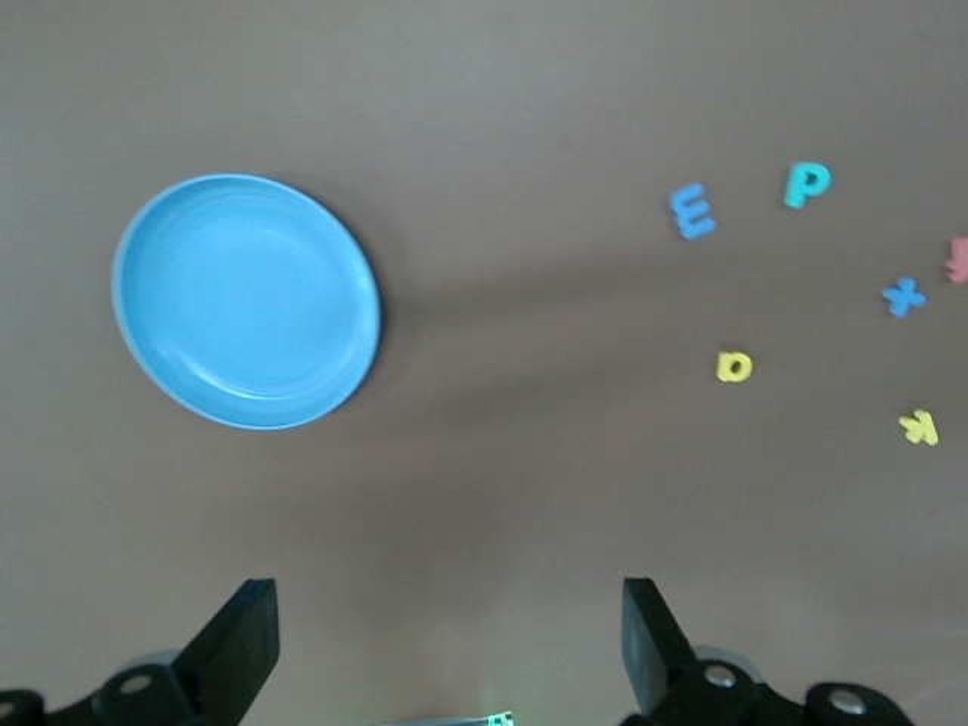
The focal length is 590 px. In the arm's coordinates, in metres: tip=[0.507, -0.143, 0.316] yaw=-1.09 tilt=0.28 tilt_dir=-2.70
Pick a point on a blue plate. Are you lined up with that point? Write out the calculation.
Blue plate: pixel (247, 300)
Spot straight below the gripper: (478, 303)
Gap right in the image ~ -0.181 m
Gap up in the image ~ 0.008 m
Image right, in the arm's axes = (cos(yaw), sin(yaw)) = (cos(-1.09), sin(-1.09)) = (0.462, -0.887)
Image up, in the arm's axes = (-sin(yaw), cos(yaw)) = (0.887, 0.462)
Move = gap right * image right + gap up * image up = -0.181 * (0.462, -0.887) + 0.008 * (0.887, 0.462) = (-0.077, 0.164) m
New position = tip + move = (0.507, -0.143) + (-0.077, 0.164) = (0.430, 0.021) m
Distance to move = sqrt((-0.077)**2 + 0.164**2) = 0.181 m
Lined up (within 0.02 m)? 0.181 >= 0.02, so no
